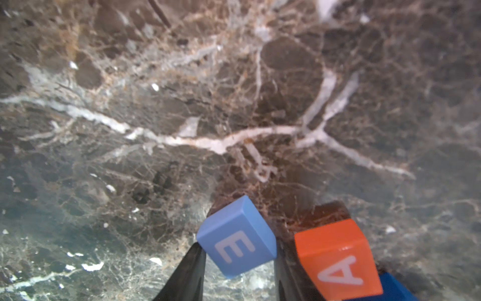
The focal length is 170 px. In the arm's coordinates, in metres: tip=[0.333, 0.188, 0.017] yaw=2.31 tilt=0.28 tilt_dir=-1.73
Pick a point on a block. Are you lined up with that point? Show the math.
Block: at (236, 237)
Going straight down, the gripper lands at: (239, 250)
Offset right in the picture ~ 0.000 m
Offset up in the picture ~ 0.018 m
Picture right, in the arm's axes = (cos(yaw), sin(yaw)) = (cos(2.31), sin(2.31)) = (-0.674, 0.739)
Picture up, in the arm's axes = (-sin(yaw), cos(yaw)) = (-0.739, -0.674)
Move = offset right * picture right + offset up * picture up = 0.000 * (-0.674, 0.739) + 0.018 * (-0.739, -0.674) = (-0.013, -0.012) m
Goal = tip + move = (0.333, 0.188) + (-0.013, -0.012) = (0.320, 0.176) m
Distance to move = sqrt((-0.013)**2 + (-0.012)**2) = 0.018 m
Lined up (within 0.02 m)? 0.018 < 0.02, so yes
